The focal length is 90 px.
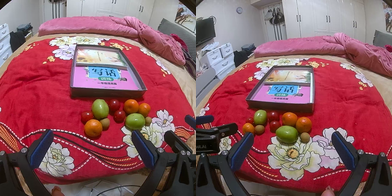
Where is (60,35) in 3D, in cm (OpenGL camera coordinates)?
(-29.0, 50.9, -57.7)

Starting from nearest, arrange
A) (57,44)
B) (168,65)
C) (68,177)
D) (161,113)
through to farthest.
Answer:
(68,177) → (161,113) → (57,44) → (168,65)

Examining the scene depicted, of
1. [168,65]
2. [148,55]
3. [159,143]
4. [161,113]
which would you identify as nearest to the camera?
[159,143]

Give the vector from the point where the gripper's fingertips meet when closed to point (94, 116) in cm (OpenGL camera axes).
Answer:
(-0.2, -0.2, -9.1)

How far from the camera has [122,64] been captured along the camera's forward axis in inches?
14.22

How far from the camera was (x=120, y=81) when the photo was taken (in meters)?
0.310

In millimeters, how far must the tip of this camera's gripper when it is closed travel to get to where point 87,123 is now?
63

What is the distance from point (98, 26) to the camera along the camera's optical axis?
2.051ft

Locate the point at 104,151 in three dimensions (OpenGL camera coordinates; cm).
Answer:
(1.6, -11.7, -18.1)

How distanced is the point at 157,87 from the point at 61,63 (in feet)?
1.304

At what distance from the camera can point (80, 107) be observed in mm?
229

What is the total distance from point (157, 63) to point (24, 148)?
63.8 cm

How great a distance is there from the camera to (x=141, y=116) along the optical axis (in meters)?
0.217

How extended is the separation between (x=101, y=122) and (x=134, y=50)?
0.510 m

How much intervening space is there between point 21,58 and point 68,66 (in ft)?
0.935

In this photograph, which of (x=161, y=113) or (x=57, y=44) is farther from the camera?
(x=57, y=44)

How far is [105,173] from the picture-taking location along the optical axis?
16.1 cm

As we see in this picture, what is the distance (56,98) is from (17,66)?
0.289 meters

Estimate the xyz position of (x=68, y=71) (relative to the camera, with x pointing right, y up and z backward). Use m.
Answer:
(-0.102, 0.094, -0.305)

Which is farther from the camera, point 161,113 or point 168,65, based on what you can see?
point 168,65

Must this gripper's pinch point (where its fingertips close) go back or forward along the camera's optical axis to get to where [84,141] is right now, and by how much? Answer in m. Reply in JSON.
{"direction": "forward", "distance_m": 0.056}

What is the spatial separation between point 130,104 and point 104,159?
5.98 inches

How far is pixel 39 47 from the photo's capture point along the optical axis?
39.3cm

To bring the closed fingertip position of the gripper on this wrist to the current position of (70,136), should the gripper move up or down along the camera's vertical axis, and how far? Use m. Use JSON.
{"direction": "down", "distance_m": 0.041}

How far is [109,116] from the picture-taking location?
234 millimetres

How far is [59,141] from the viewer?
0.173 meters
